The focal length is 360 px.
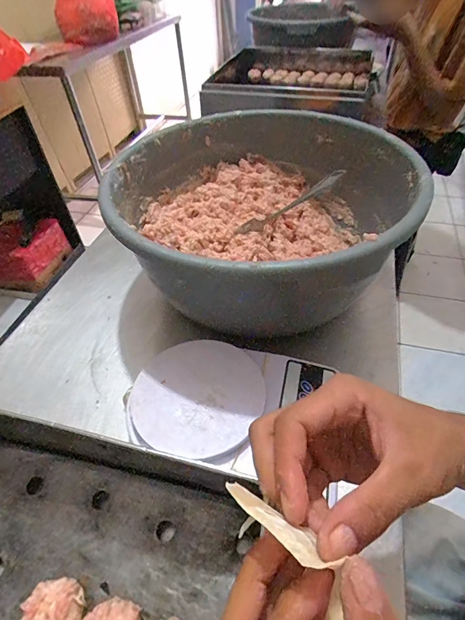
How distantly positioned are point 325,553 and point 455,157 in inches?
78.50

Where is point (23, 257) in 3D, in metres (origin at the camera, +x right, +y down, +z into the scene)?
(-0.884, -0.222, 1.515)

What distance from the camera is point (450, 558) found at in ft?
1.432

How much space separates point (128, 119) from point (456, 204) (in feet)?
7.398

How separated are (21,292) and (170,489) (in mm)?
1569

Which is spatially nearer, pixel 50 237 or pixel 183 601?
pixel 183 601

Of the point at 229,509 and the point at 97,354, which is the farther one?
the point at 97,354

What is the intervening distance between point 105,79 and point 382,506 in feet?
8.553

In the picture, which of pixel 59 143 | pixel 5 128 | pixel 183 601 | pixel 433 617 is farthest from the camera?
pixel 59 143

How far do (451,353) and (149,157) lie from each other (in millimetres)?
1403

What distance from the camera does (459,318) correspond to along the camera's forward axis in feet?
5.005

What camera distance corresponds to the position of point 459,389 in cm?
138.7

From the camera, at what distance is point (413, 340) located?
150.5 centimetres

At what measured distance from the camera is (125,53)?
2.223m

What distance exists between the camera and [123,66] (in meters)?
2.261

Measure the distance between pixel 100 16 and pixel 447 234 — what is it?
191.3 cm

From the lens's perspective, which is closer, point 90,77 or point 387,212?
point 387,212

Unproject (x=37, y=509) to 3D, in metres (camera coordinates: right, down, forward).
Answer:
(-0.174, 0.179, 0.320)

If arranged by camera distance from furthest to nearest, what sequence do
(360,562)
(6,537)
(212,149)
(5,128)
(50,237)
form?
(50,237) > (5,128) > (212,149) > (6,537) > (360,562)

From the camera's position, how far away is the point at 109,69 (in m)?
2.160

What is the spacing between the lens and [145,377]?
380 mm

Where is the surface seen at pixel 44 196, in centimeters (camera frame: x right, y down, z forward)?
(-79.5, -47.8, 151.2)

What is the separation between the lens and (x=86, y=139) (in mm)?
1576
